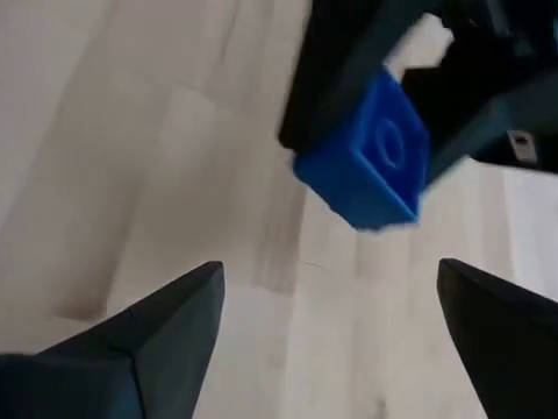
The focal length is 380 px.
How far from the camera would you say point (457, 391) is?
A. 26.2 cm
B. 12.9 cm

A

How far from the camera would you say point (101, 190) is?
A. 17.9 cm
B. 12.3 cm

A

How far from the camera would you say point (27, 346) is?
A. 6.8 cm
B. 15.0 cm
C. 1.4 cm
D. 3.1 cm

B

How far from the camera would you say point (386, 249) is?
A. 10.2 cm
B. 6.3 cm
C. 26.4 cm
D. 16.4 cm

C

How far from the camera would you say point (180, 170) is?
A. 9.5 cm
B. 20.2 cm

B

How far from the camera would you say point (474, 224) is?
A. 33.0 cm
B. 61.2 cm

A

